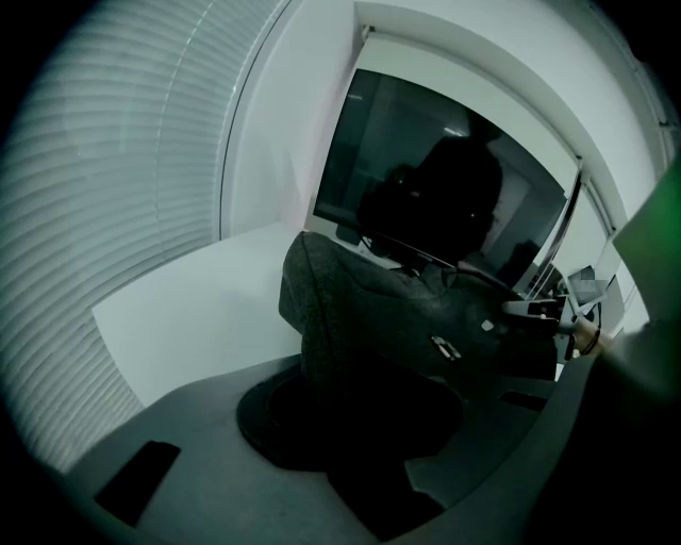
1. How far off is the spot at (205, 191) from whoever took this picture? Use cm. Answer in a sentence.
The spot at (205, 191) sits 29 cm from the camera.
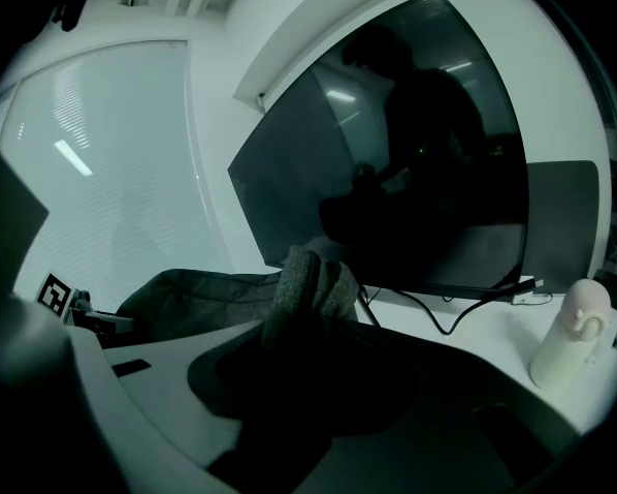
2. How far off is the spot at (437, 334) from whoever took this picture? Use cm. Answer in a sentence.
The spot at (437, 334) sits 20 cm from the camera.
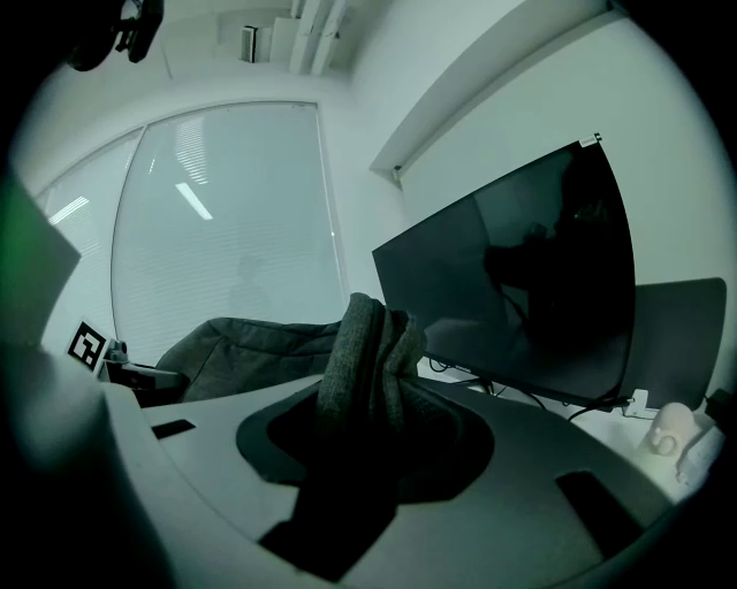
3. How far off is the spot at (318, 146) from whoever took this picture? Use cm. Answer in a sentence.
The spot at (318, 146) sits 80 cm from the camera.
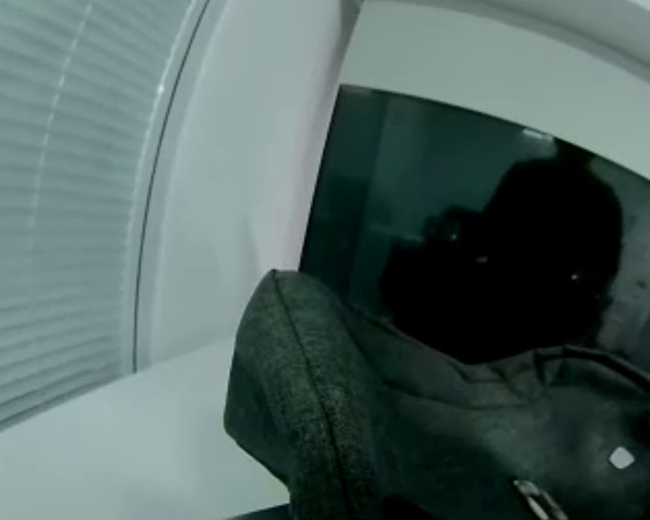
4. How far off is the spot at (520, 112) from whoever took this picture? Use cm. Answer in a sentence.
The spot at (520, 112) sits 68 cm from the camera.
